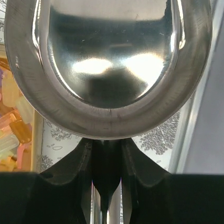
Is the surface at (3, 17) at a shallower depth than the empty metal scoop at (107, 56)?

No.

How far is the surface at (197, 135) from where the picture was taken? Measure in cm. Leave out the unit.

26.9

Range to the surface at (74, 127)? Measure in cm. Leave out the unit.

11.8

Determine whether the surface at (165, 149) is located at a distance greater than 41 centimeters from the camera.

No.

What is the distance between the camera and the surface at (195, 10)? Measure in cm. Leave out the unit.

11.9

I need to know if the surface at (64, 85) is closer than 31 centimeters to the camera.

Yes.

